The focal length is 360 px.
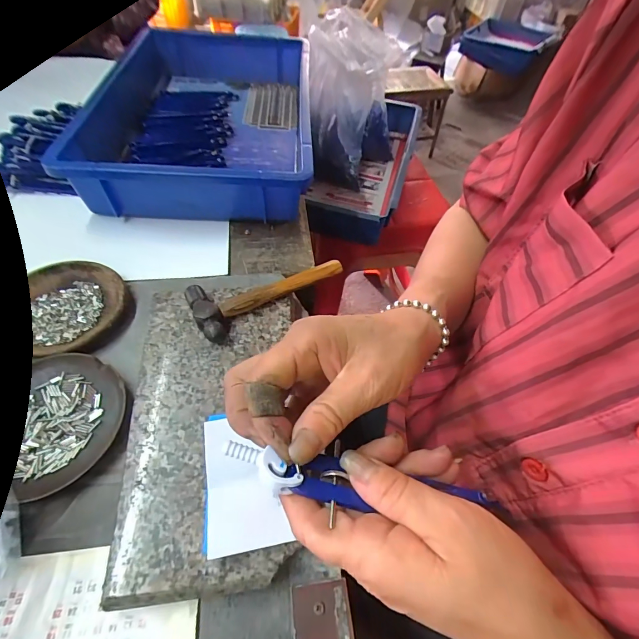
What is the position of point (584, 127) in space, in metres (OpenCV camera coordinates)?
(0.148, -0.107, 0.201)

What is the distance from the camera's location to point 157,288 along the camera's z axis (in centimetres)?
39.0

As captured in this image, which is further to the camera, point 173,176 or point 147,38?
point 147,38

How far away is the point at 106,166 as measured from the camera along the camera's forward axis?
0.390 m

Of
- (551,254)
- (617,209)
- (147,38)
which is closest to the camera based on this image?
(617,209)

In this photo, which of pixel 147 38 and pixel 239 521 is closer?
pixel 239 521

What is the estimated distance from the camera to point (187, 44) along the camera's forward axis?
70.9 centimetres

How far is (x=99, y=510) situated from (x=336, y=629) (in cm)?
18.6

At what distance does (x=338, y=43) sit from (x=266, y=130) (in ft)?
0.794

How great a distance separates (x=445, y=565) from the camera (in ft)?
0.485

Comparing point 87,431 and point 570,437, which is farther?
point 87,431

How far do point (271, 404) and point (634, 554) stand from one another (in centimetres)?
16.8

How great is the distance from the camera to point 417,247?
29.21 inches

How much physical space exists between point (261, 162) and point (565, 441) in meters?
0.514

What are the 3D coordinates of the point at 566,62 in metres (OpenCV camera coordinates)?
(0.135, -0.141, 0.196)

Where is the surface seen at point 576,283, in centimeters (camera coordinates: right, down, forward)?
(12.7, -1.8, 17.7)

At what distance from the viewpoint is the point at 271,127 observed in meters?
0.610

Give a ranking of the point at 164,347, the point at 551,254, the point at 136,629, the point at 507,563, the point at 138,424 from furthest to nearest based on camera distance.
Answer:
the point at 164,347 → the point at 138,424 → the point at 136,629 → the point at 551,254 → the point at 507,563

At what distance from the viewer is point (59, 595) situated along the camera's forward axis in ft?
0.764

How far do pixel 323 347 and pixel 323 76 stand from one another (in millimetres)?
730

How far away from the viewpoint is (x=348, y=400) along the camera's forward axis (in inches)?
7.35

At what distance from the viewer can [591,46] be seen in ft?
0.580

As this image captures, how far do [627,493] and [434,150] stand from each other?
2.021 m
